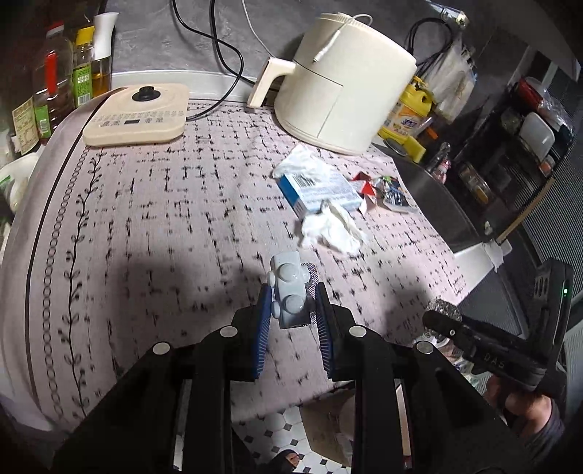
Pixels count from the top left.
camera depth of pixel column 184, row 203:
23 cm
point-to-point distance pixel column 266, row 380–pixel column 371, row 289:
16 cm
Distance (pixel column 320, row 258, pixel column 285, row 278):
13 cm
pixel column 332, row 365 ↔ pixel column 462, row 115 distance:
93 cm
deeper object, pixel column 285, row 278 vs pixel column 266, row 380:
Pixel column 266, row 380
pixel column 462, row 115 observed depth:
56 cm
distance from camera to pixel column 320, row 258:
25 cm
